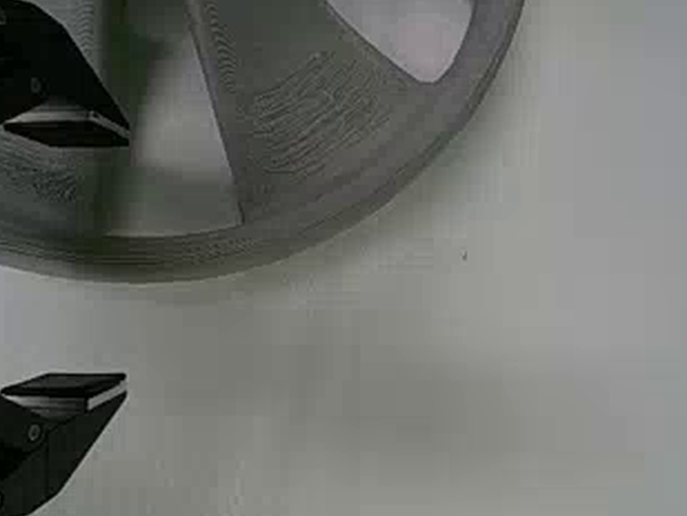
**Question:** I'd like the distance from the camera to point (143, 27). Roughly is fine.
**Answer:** 19 cm from the camera.

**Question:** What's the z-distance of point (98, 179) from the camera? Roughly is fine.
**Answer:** Looks like 18 cm.

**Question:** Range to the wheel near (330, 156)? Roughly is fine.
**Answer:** 19 cm from the camera.

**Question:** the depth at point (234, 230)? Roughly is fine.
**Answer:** 16 cm, roughly.

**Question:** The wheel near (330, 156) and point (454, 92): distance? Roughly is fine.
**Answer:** Roughly 5 cm.

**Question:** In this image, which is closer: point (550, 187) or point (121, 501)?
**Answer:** Point (121, 501) is closer to the camera.

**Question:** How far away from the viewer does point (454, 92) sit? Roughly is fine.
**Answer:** It's roughly 18 cm from the lens.

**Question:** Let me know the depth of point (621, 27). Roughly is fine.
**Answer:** Point (621, 27) sits about 24 cm away.

